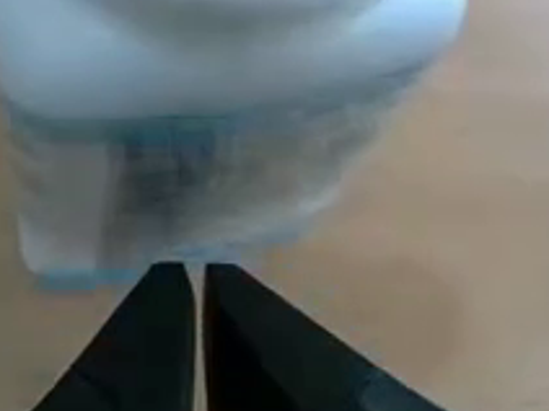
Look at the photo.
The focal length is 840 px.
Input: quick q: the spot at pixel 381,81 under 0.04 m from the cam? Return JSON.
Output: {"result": false}
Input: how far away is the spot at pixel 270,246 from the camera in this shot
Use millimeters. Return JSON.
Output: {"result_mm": 135}
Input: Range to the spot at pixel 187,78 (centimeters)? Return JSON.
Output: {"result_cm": 7.8}
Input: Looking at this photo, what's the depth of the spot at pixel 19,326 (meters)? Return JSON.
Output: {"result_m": 0.122}
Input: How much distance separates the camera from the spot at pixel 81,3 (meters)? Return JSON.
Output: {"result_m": 0.072}
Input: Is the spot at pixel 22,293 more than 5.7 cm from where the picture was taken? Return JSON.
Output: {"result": true}
